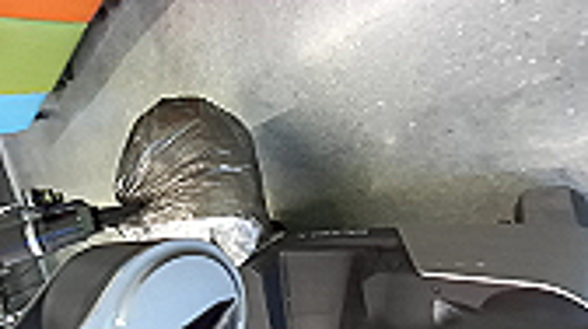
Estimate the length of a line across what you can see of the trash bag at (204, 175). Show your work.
True span ≈ 23.6 cm
Endpoints: (124, 157), (260, 189)
Span in pixels = sqrt((260 - 124)^2 + (189 - 157)^2) = 140 px
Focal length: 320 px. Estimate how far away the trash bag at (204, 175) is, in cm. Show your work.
Distance = focal length * true span / span in pixels = 320 * 23.6 / 140 = 53.9 cm
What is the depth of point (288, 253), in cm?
54.1
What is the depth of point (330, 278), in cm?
48.5
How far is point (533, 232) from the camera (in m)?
0.351
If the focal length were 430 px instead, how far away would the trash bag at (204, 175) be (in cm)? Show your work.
Distance = focal length * true span / span in pixels = 430 * 23.6 / 140 = 72.5 cm
